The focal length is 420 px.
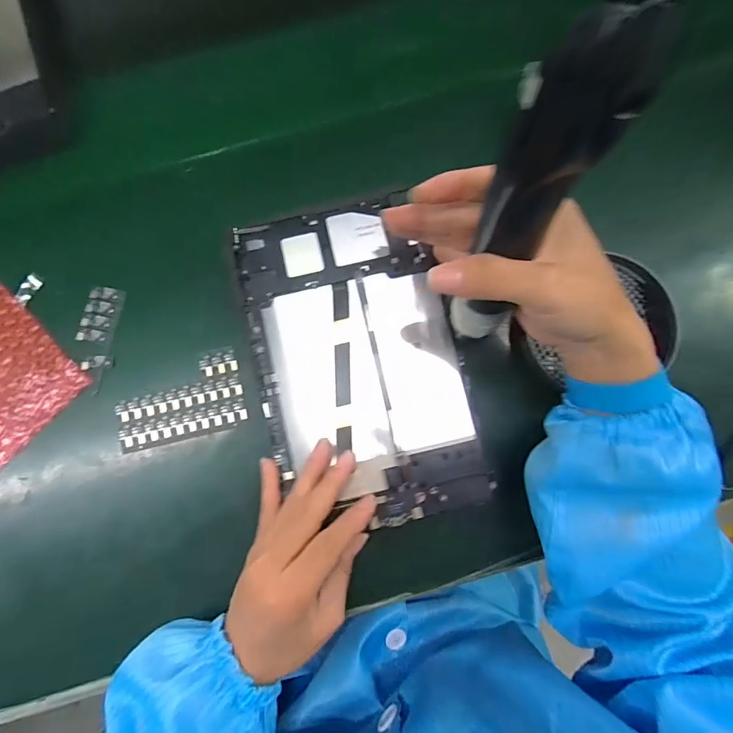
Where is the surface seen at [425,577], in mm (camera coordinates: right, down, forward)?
(60, 218, 428)

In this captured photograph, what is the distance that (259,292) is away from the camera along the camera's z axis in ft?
1.028

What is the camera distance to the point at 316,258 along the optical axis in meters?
0.320

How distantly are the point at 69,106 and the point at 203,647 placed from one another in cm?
42.8

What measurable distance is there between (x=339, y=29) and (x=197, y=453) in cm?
38.8

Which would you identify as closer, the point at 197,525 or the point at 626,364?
the point at 626,364

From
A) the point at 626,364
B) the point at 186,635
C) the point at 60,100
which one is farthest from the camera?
the point at 60,100

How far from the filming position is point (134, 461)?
0.323 meters

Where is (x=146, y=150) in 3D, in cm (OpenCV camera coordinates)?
(-18.6, -18.3, 35.2)

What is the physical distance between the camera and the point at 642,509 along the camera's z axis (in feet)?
0.806

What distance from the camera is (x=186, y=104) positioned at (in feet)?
1.210

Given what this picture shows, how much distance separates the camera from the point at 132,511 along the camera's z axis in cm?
32.0

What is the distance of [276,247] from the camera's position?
321 millimetres

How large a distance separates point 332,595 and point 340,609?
0.011 metres

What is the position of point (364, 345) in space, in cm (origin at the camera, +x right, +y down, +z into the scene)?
(-0.2, -1.6, 31.2)

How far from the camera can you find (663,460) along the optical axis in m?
0.233

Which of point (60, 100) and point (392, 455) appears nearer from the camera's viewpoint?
point (392, 455)

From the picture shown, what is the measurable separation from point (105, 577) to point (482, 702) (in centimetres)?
28.5

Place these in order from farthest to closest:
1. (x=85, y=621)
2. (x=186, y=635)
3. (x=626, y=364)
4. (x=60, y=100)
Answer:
(x=60, y=100) > (x=85, y=621) > (x=186, y=635) > (x=626, y=364)

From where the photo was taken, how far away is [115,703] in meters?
0.252

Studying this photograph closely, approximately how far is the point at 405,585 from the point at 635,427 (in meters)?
0.295

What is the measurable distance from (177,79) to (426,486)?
411 mm

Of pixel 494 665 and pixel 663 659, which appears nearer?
pixel 663 659
